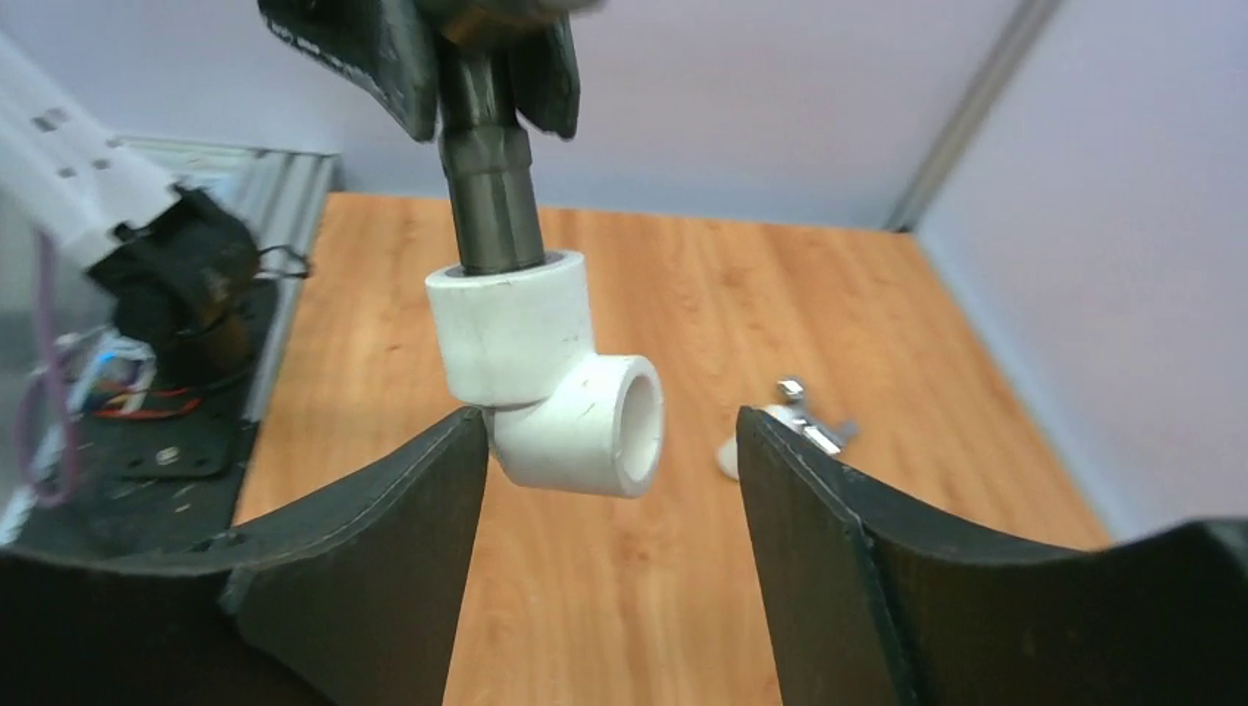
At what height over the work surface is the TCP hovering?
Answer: I'd estimate 31.1cm.
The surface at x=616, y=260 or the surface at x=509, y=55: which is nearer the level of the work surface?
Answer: The surface at x=616, y=260 is lower.
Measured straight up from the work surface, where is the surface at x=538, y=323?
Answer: Its height is 33.2cm.
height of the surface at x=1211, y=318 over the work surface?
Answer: Its height is 16.5cm.
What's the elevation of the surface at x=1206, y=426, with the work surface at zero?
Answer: It's 10.7cm up.
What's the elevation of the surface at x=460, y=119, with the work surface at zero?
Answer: Its height is 36.2cm.
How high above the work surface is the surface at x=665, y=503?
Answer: It's 0.0cm up.
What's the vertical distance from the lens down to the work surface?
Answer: It's 43.3cm up.
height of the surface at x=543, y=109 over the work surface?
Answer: It's 36.8cm up.
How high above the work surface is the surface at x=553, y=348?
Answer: It's 32.7cm up.
